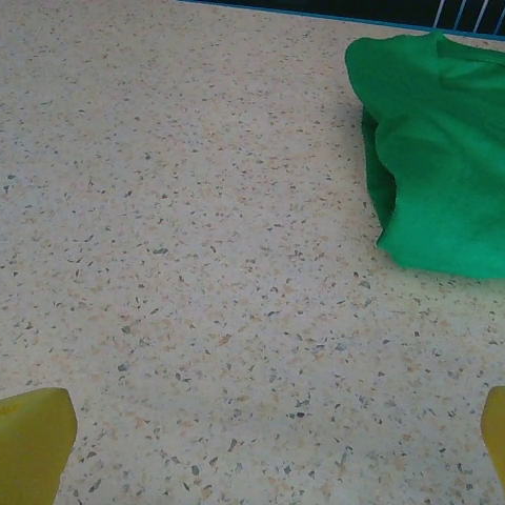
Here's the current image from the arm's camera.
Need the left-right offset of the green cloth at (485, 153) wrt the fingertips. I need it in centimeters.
9.5 cm to the right
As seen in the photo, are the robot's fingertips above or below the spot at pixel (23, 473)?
above
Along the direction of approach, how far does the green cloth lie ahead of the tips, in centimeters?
11.9 cm
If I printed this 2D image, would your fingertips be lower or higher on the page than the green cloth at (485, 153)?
lower
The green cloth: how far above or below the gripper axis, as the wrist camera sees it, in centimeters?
3.2 cm up
